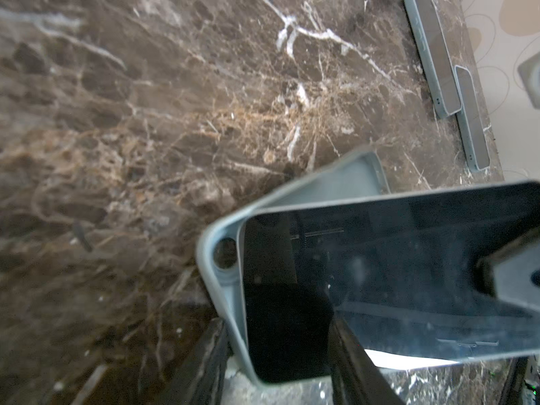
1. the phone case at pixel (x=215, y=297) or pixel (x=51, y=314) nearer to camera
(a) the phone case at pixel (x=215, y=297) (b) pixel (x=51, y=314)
b
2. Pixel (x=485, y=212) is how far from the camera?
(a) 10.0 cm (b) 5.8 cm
a
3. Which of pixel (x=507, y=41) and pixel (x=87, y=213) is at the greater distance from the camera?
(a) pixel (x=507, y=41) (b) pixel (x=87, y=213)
a
